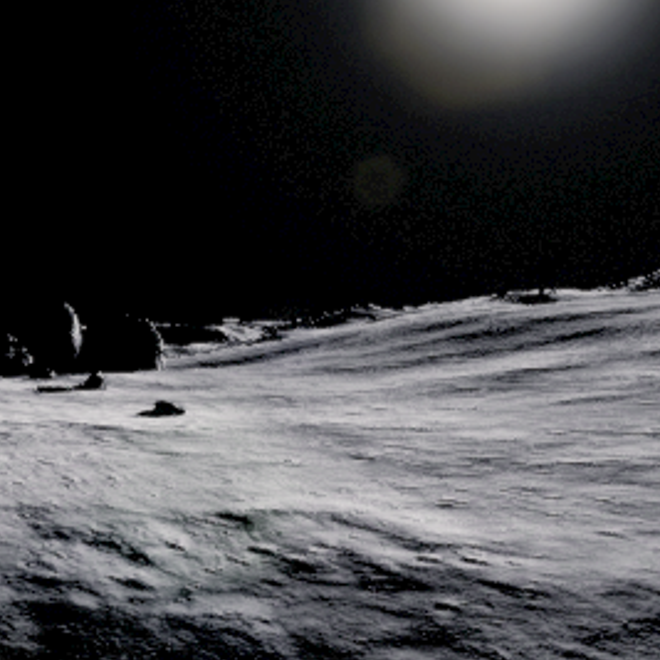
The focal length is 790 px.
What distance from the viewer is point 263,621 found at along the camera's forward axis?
14711 millimetres

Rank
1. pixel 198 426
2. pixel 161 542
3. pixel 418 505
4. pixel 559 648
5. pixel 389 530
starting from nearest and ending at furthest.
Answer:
1. pixel 559 648
2. pixel 161 542
3. pixel 389 530
4. pixel 418 505
5. pixel 198 426

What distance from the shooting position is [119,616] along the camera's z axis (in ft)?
48.4

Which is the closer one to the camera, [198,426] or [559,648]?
[559,648]

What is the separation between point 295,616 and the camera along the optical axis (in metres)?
14.9

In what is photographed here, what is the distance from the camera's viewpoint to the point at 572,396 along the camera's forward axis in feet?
140

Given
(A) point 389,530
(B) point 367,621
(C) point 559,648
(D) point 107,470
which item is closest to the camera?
(C) point 559,648

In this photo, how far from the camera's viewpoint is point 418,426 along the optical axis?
35984mm

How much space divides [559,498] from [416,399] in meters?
27.2

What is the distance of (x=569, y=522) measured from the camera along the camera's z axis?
19680 millimetres

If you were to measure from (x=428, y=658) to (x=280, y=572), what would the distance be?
444cm

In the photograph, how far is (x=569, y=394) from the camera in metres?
43.9

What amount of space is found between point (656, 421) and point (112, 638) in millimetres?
25056

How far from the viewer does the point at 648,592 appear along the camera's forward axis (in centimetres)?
1544

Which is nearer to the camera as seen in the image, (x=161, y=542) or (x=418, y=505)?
(x=161, y=542)

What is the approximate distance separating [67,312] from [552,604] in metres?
67.4

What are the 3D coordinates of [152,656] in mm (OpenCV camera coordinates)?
(-2887, 5278, 13543)

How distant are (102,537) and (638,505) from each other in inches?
521

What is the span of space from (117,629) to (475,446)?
1804 cm

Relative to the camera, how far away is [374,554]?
17764 mm

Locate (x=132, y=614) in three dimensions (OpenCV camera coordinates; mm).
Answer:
(-3537, 5064, 14848)

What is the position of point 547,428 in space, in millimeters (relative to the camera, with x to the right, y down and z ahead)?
(9003, 4029, 33105)

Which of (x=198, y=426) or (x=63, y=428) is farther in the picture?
(x=198, y=426)
